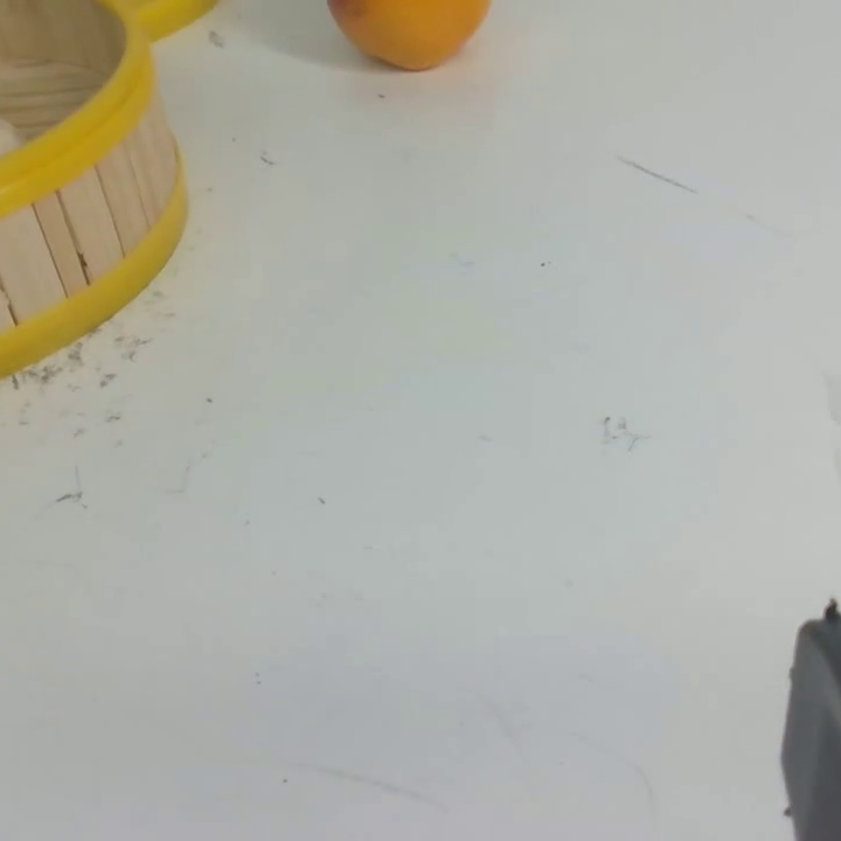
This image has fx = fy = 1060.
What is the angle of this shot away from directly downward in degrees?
49°

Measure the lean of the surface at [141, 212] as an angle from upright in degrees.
1°

